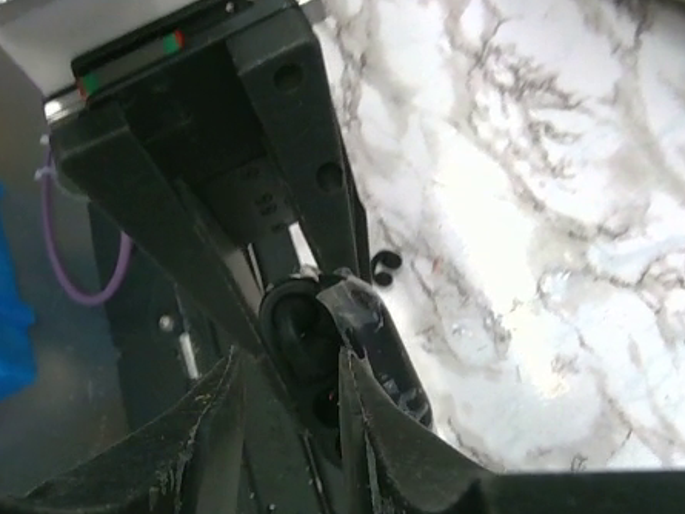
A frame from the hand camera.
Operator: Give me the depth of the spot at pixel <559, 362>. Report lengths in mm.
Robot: 385 millimetres
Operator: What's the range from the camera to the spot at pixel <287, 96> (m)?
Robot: 0.156 metres
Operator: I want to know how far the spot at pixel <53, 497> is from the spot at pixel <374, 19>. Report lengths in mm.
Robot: 506 millimetres
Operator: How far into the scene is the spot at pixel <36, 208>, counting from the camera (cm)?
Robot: 52.4 centimetres
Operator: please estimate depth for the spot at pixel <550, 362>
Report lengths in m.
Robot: 0.386 metres
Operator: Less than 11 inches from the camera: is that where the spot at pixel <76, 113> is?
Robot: yes
